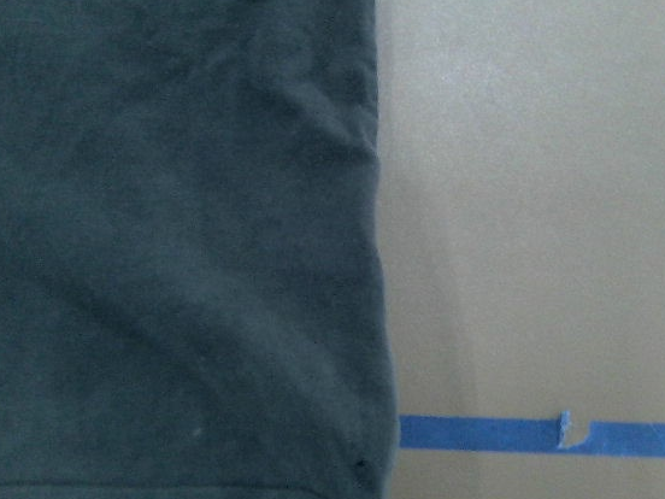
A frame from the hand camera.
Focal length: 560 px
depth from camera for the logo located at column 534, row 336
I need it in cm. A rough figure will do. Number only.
not in this picture

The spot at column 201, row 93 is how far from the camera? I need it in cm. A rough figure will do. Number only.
20

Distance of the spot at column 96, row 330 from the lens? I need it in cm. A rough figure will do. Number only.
18

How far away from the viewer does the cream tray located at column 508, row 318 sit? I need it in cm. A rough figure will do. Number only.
not visible

